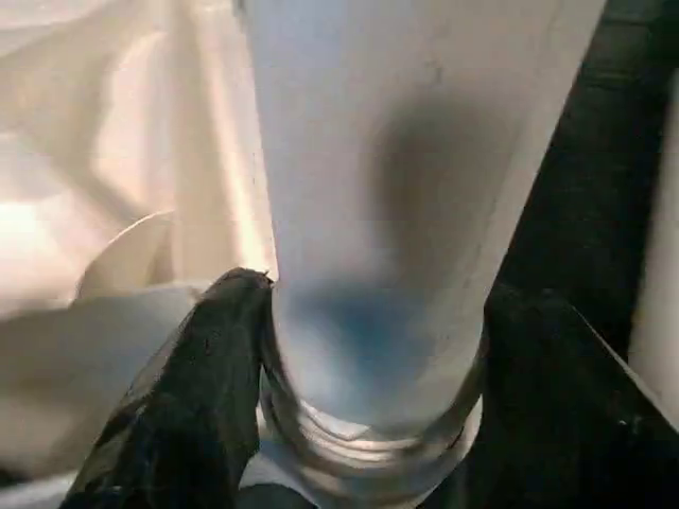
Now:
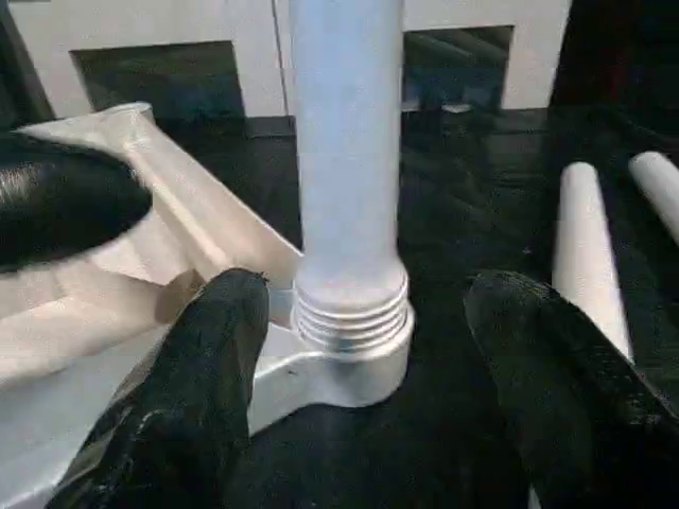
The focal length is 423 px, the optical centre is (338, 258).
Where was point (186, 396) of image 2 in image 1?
on the gripper
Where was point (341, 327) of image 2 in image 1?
moved
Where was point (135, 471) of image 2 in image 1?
on the gripper
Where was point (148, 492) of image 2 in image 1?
on the gripper
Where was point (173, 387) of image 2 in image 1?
on the gripper
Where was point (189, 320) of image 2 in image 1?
on the gripper
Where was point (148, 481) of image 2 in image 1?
on the gripper
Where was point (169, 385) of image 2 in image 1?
on the gripper
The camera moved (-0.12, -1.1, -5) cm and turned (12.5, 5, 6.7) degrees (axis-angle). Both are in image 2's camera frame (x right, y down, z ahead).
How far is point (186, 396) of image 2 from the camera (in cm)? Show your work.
Match in image 1: it moves with the camera, so can't triangulate
Estimated depth ≈ 6.0 cm
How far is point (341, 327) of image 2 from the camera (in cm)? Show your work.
Match in image 1: it moved, so can't triangulate
Estimated depth ≈ 16.3 cm
